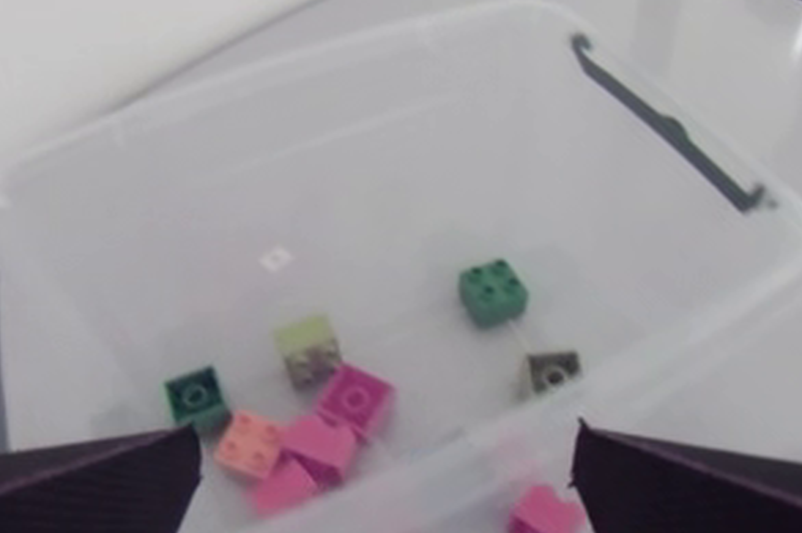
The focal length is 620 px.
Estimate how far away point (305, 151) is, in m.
0.27
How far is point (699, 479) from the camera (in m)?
0.07
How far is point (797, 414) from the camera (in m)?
0.32
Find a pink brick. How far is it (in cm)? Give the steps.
Position in the image: (351, 405)
Edge pixels: (327, 386), (386, 415)
Span in the image = sqrt((386 - 327)^2 + (415 - 386)^2) = 66 px
True span ≈ 3.4 cm
Distance from the camera = focal length * true span / span in the image = 620 * 3.4 / 66 = 31.9 cm
